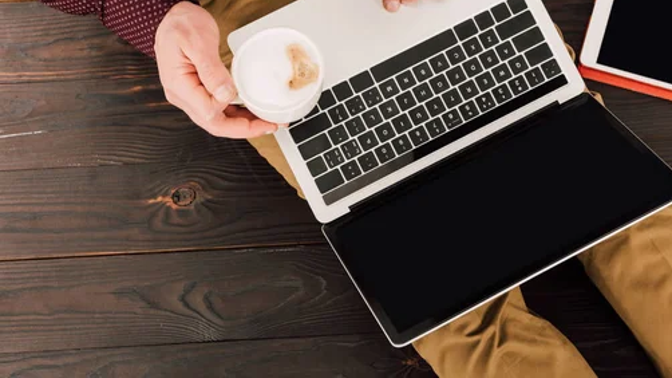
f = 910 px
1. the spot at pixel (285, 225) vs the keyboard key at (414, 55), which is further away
The spot at pixel (285, 225)
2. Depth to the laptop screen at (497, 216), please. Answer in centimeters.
About 90.8 centimeters
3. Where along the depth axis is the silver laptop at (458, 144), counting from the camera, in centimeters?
About 90.9 centimeters
